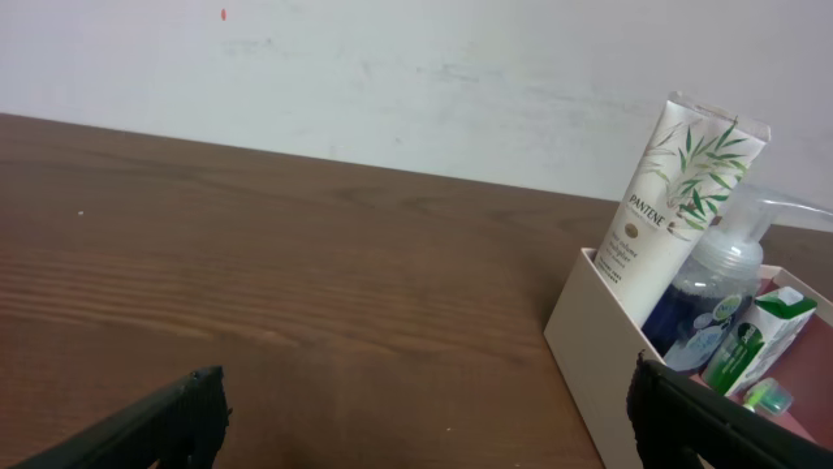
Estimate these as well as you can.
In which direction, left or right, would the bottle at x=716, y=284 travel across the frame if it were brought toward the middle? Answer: Left
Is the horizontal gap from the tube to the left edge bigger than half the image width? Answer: Yes
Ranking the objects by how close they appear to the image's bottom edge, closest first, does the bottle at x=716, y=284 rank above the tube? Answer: Yes
